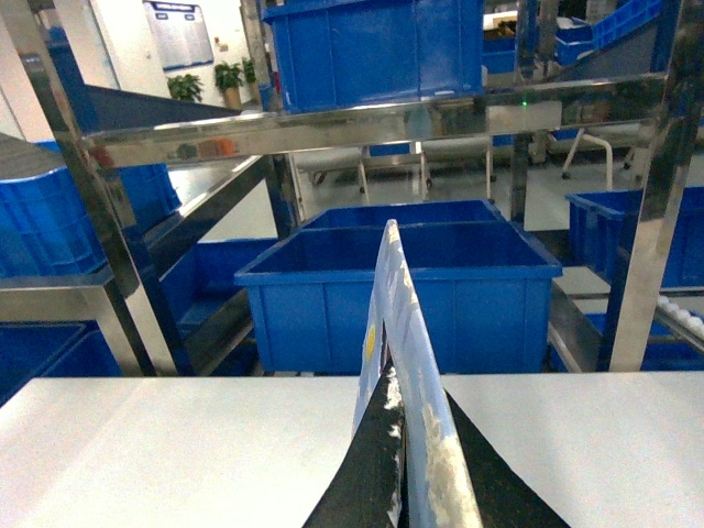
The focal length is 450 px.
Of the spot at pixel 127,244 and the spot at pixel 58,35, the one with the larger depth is the spot at pixel 127,244.
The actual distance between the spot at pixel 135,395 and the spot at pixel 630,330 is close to 672 millimetres.
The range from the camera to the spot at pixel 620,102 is 416 millimetres.
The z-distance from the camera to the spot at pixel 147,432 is 573 millimetres.
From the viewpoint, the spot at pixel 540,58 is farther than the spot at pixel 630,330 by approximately 469 millimetres.
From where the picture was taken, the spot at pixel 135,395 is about 636 millimetres away.
